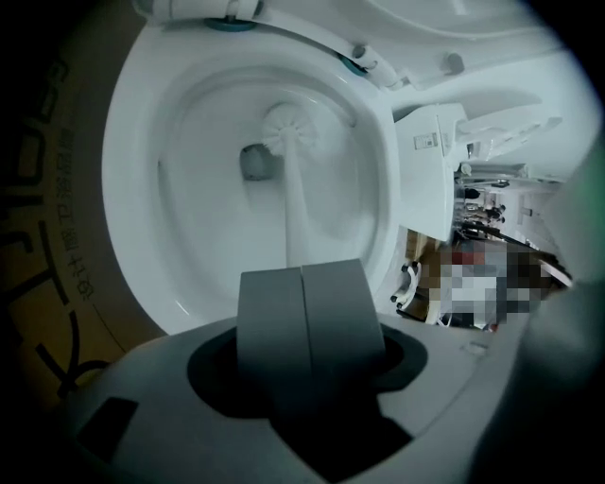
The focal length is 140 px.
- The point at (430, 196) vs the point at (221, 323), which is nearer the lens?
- the point at (221, 323)
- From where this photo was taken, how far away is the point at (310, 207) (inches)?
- about 11.6 inches
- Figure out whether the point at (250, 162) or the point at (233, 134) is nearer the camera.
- the point at (233, 134)
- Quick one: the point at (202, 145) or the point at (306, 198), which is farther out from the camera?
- the point at (306, 198)
